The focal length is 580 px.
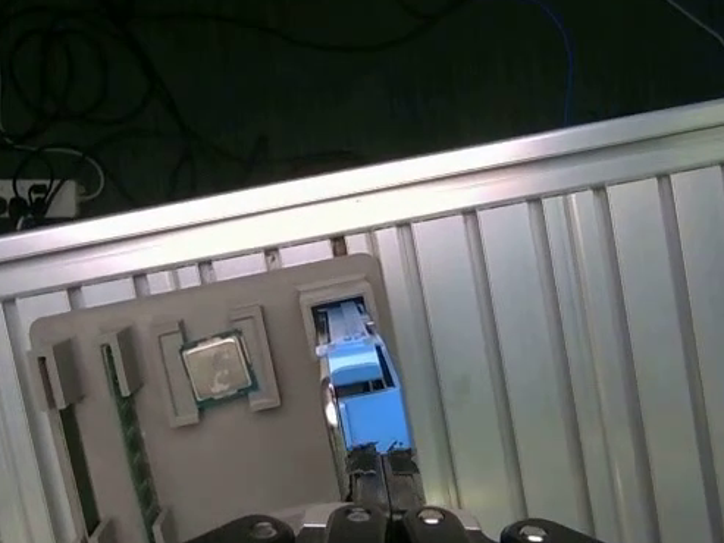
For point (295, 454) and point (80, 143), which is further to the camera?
point (80, 143)

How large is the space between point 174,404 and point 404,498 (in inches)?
8.90

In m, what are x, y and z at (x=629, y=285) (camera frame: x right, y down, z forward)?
(0.161, 0.008, 0.358)

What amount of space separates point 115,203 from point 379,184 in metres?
0.930

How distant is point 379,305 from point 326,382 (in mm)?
141

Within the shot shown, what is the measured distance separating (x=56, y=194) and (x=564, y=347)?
1059 millimetres

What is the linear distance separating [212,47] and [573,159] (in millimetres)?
936

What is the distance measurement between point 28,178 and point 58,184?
2.56 inches

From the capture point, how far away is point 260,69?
3.647 ft

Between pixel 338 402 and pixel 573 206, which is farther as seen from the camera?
pixel 573 206

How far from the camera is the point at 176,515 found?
0.345m

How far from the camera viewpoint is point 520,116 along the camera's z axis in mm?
1163

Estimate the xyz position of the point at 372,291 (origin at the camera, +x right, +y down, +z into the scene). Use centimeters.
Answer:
(0.5, 1.1, 33.1)

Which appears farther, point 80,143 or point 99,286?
point 80,143

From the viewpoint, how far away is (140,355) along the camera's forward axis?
0.329m

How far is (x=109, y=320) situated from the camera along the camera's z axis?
32.8 centimetres

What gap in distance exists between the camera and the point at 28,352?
1.002 feet

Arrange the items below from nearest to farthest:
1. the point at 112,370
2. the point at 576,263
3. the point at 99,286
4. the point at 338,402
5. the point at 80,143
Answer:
the point at 338,402
the point at 112,370
the point at 99,286
the point at 576,263
the point at 80,143

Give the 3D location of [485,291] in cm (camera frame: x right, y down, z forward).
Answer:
(7.3, 1.2, 35.3)

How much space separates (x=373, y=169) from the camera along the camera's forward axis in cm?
33.9

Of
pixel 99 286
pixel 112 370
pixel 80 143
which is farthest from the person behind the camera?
pixel 80 143

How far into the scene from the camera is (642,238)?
35.6 cm

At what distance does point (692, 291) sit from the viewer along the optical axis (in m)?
0.361
